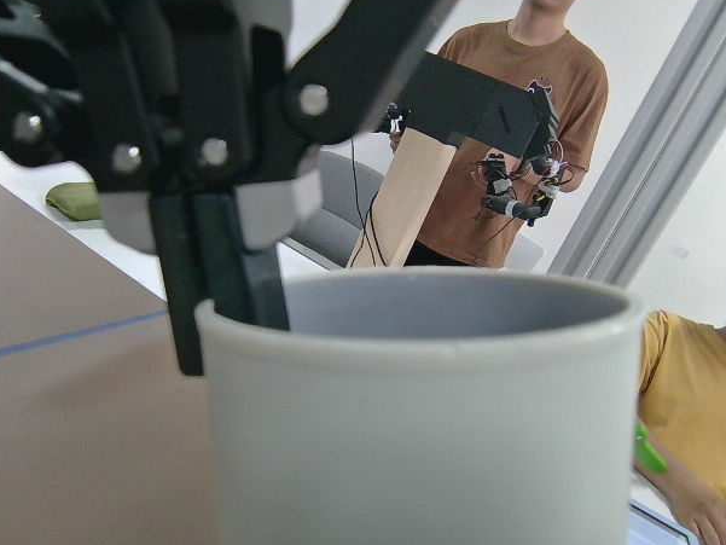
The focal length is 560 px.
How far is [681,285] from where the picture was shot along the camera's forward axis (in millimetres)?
2169

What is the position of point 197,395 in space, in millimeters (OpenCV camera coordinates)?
(-165, 123, 557)

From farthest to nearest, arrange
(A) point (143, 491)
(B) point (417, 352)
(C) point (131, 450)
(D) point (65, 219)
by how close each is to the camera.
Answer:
(D) point (65, 219)
(C) point (131, 450)
(A) point (143, 491)
(B) point (417, 352)

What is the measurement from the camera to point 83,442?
1.455 ft

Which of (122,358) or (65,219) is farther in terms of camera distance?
(65,219)

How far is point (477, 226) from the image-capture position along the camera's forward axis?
5.149 ft

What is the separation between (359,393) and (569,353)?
0.094ft

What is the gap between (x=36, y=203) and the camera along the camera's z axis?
105.6 cm

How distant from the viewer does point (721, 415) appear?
1.150 metres

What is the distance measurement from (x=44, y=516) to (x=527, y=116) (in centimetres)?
99.1

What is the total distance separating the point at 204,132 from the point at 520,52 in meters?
1.653

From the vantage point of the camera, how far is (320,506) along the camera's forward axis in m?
0.082

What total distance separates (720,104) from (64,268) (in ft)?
2.271

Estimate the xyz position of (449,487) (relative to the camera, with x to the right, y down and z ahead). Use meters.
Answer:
(0.012, 0.029, 0.076)

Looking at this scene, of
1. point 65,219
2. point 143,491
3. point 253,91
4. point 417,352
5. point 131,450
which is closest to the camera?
point 417,352

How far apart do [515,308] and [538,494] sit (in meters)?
0.067

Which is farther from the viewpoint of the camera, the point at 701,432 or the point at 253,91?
the point at 701,432

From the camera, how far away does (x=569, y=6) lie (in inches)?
61.83

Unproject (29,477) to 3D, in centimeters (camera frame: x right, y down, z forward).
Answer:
(-23.8, 14.7, 39.5)

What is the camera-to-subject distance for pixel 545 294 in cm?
13.3

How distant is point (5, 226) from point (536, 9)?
4.716 feet

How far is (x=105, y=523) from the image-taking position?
38.6 cm

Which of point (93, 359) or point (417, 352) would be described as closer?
point (417, 352)
